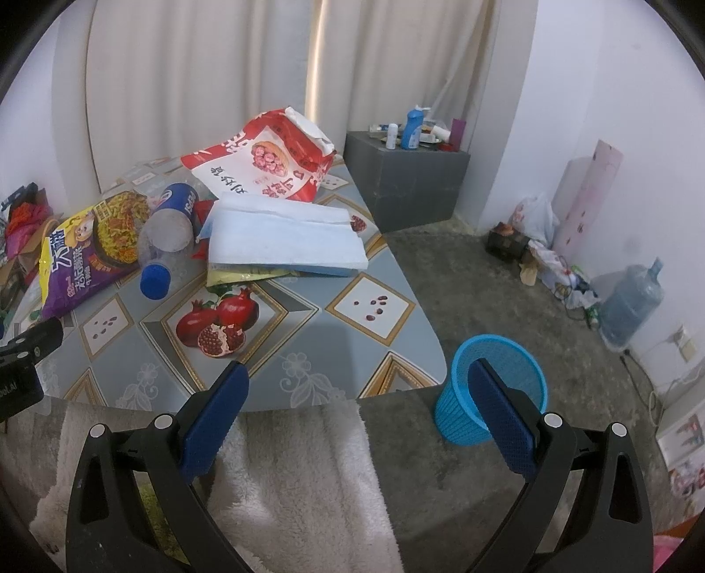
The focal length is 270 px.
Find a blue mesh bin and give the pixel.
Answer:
[460, 413]

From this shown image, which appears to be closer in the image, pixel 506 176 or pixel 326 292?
pixel 326 292

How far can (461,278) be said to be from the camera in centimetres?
99.8

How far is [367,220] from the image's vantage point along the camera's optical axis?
1.167 ft

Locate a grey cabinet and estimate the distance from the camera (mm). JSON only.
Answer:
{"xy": [406, 185], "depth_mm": 1021}

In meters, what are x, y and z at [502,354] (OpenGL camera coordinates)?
(0.323, -0.141, -0.548)

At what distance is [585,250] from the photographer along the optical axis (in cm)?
105.8

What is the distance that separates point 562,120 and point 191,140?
1769 mm

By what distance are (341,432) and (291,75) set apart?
3.740 ft

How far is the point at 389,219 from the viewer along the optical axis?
1105 mm

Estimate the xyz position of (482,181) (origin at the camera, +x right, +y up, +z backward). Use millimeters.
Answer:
(592, 535, -1139)

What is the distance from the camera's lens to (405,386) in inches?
7.61

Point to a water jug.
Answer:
[630, 304]

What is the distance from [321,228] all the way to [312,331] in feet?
0.358

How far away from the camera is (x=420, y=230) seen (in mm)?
1193

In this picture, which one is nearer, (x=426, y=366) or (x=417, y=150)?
(x=426, y=366)

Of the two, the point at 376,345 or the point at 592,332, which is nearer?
the point at 376,345

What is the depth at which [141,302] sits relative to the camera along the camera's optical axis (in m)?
0.228

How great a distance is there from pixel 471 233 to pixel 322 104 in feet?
2.995

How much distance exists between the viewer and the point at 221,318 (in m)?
0.217
